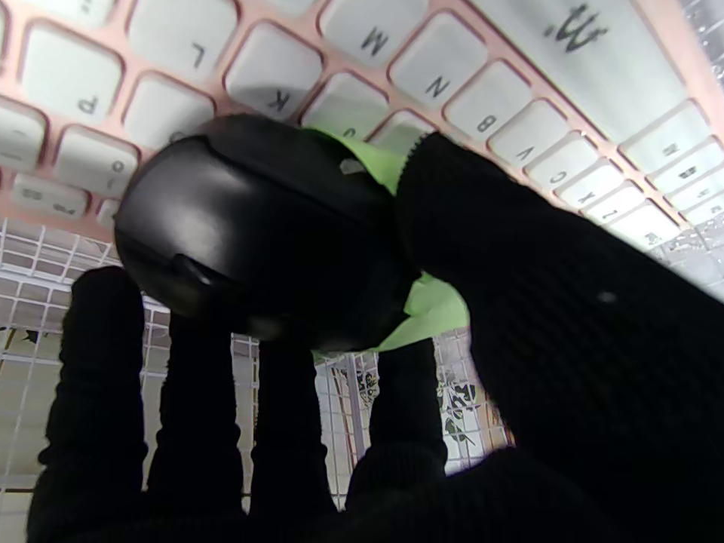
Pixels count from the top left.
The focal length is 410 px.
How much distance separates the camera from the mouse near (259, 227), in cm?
8.9 cm
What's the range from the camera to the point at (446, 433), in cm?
60.9 cm
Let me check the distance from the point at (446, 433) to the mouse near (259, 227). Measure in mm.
590 mm
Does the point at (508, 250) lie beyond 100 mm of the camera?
no
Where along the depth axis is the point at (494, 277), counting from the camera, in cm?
6.8 cm
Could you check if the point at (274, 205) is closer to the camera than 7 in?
yes
